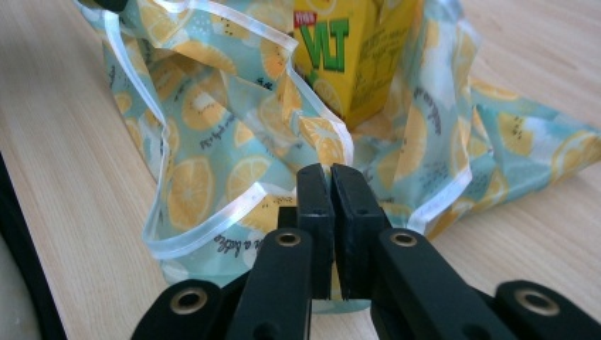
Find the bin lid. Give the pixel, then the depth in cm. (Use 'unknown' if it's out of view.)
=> unknown
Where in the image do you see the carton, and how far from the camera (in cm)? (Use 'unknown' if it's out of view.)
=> [340, 57], 18.2 centimeters
